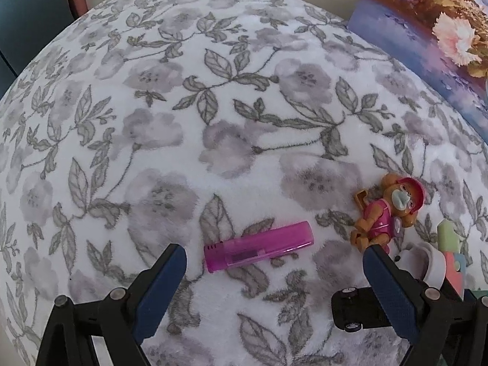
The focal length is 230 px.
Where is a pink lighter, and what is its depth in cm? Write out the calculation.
Position in the image: (259, 251)
Edge pixels: (204, 260), (312, 233)
Size in the image = √((312 - 204)² + (260 - 233)²) = 111 px
True size ≈ 8.2 cm
Distance from the camera = focal length × true size / size in the image = 230 × 8.2 / 111 = 17.0 cm
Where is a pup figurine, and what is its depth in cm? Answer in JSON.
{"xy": [389, 214], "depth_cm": 16.5}
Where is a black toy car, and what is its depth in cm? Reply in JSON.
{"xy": [359, 312], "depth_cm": 13.5}
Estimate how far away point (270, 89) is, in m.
0.217
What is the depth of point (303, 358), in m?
0.139
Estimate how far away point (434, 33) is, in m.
0.208
